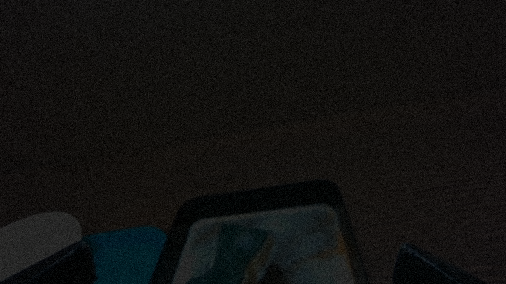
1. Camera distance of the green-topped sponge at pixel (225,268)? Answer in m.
0.283 metres
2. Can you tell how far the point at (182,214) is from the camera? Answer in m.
0.364 metres
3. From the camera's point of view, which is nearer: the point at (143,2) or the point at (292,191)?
the point at (292,191)
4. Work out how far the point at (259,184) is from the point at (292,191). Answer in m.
0.094 metres
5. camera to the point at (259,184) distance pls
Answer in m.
0.456 metres
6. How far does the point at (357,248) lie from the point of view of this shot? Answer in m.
0.293 metres
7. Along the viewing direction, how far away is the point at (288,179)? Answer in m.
0.453 metres
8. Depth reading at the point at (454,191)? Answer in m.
0.358 metres
